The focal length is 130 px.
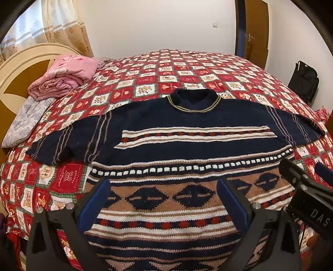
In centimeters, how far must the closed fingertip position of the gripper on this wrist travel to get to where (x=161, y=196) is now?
7.2

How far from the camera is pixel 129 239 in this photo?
14.4cm

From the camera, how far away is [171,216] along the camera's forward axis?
0.164 m

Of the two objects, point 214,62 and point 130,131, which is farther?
point 214,62

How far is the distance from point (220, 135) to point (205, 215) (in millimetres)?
175

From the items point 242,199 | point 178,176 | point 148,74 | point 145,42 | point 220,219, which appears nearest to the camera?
point 242,199

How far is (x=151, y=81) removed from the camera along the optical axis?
490 millimetres

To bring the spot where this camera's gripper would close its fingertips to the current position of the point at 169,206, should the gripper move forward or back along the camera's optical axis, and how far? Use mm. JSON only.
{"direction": "forward", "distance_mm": 44}

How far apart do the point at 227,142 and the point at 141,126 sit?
0.647ft

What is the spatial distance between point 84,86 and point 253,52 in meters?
2.606

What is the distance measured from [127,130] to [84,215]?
23.9 centimetres

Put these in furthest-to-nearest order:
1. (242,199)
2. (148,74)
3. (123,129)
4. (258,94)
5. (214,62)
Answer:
(214,62) → (148,74) → (258,94) → (123,129) → (242,199)

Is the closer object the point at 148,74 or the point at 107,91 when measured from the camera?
the point at 107,91

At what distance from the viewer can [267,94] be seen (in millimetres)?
406

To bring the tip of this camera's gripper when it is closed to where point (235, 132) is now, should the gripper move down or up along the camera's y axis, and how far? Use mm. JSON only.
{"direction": "up", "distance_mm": 59}

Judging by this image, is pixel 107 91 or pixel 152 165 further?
pixel 107 91

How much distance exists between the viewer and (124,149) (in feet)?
0.834

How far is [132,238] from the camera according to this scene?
145 millimetres

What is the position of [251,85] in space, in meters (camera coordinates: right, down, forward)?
(0.415, -0.266, 0.447)

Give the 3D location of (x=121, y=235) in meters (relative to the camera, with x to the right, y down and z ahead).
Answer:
(-0.063, 0.140, 0.147)

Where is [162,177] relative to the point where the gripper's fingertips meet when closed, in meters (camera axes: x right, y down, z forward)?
(0.000, 0.024, 0.076)

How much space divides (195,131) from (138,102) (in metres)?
0.181

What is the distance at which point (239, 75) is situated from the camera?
0.529m

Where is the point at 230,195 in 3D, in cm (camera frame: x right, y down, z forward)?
(5.0, 3.9, 7.9)

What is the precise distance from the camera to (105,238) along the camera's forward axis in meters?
0.140

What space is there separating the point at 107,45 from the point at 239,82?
1.924 m

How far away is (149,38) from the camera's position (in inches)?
57.47
